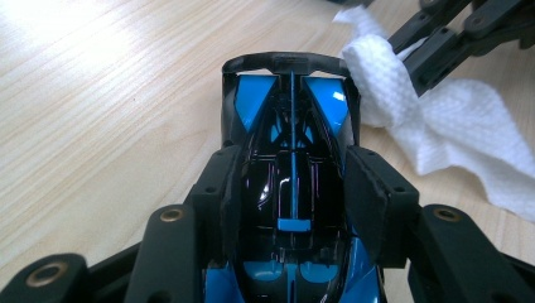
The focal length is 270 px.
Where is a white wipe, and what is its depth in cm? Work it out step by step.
Pixel: (451, 126)
Endpoints: (410, 159), (459, 80)
Size in pixels = sqrt((459 - 410)^2 + (159 - 80)^2) = 93 px
Physical size: about 5.2 cm
Distance = focal length * physical size / size in pixels = 270 * 5.2 / 93 = 15.1 cm
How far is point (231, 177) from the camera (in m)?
0.079
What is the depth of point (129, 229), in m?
0.126
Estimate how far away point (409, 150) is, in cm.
14.4
